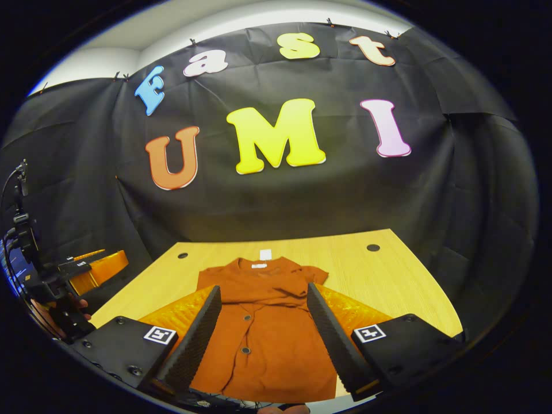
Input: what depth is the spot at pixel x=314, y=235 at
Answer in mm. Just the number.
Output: 831
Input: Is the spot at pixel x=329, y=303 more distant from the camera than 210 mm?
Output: no
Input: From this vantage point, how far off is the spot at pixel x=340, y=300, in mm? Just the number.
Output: 113
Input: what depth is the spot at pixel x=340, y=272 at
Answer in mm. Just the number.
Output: 557
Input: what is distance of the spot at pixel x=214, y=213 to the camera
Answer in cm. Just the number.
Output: 82
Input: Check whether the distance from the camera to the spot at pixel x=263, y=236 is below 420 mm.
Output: no
